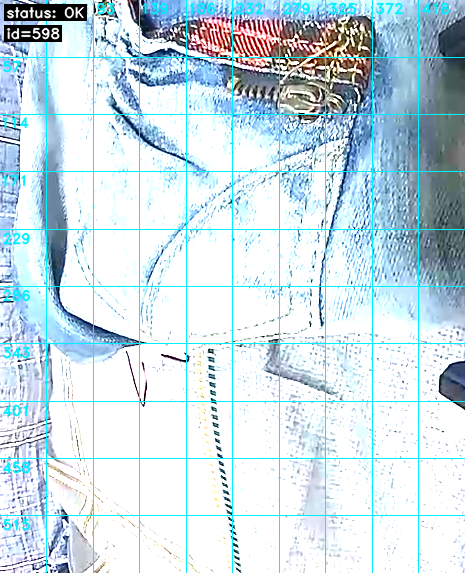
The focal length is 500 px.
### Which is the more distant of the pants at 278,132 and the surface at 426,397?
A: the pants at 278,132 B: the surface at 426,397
B

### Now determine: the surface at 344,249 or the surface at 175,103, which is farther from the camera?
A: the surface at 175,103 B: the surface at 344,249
A

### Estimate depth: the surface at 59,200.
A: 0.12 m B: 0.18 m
B

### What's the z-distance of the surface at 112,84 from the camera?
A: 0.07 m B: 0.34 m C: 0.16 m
C

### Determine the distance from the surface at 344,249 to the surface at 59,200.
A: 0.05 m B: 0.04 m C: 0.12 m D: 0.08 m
C

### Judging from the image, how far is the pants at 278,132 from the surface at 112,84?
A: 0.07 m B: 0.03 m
A

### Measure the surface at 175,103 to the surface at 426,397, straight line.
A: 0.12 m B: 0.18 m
A

